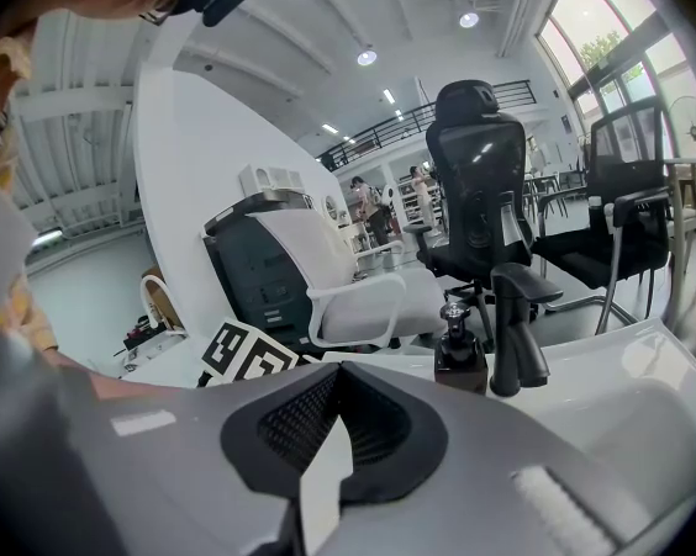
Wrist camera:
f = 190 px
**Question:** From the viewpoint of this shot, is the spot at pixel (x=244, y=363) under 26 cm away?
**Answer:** yep

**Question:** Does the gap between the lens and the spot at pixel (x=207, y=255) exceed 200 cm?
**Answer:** nope

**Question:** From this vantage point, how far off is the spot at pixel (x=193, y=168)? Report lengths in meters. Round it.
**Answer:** 1.37

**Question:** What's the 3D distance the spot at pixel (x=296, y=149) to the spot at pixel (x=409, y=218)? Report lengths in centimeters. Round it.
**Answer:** 341

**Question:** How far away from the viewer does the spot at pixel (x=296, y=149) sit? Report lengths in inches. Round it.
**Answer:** 121

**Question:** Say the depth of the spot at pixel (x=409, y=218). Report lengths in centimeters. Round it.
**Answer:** 498

